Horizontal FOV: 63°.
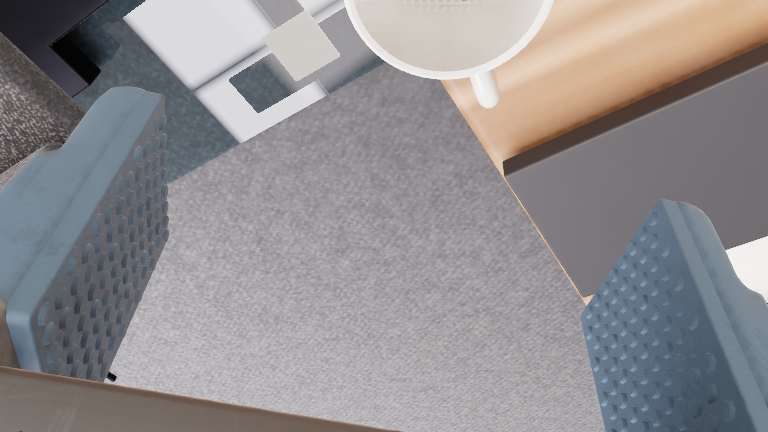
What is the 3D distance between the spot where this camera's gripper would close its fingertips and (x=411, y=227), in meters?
1.392

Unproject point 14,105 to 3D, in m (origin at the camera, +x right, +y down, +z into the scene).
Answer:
(-0.464, -0.139, 0.794)

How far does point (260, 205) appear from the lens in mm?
1502

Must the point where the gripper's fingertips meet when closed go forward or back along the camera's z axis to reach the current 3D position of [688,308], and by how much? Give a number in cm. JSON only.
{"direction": "back", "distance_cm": 2.4}

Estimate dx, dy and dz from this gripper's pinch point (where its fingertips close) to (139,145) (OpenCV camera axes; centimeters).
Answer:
(-4.4, -1.2, -2.6)

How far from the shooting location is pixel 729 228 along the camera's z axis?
43.5 cm

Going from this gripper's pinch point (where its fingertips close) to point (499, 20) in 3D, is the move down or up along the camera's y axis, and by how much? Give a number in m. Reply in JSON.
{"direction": "up", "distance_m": 0.095}

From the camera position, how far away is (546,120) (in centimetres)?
41.6

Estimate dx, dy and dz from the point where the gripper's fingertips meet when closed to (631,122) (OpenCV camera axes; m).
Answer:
(0.147, -0.057, 0.252)

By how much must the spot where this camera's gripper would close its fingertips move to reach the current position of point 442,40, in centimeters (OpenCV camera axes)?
(2.6, -8.7, 18.1)

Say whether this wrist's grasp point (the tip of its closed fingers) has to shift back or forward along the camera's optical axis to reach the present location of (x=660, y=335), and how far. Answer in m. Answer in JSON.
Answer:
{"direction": "back", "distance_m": 0.018}

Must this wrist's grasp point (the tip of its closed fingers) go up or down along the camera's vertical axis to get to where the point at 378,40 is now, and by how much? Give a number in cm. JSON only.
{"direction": "up", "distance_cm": 8.0}

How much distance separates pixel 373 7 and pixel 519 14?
0.224ft

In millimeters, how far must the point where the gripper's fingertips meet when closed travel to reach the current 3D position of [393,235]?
1413

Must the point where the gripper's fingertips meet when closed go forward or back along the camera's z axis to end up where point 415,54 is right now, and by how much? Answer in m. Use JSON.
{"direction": "forward", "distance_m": 0.167}

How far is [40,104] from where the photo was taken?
2.606 ft

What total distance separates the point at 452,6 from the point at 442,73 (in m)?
0.068

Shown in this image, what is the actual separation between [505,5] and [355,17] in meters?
0.082

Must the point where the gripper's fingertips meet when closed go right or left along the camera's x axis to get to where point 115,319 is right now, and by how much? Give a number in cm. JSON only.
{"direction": "left", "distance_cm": 5.0}

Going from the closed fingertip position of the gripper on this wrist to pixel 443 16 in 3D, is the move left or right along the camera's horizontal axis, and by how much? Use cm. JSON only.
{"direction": "right", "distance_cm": 2.8}
